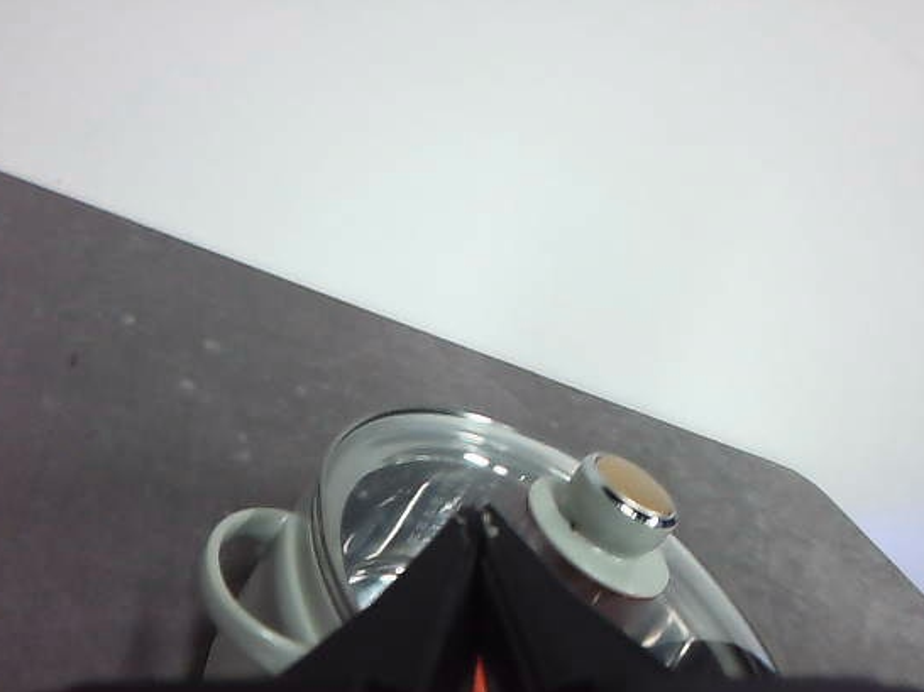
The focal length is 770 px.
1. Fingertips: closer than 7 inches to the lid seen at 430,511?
no
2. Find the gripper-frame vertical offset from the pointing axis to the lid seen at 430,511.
down: 5.5 inches
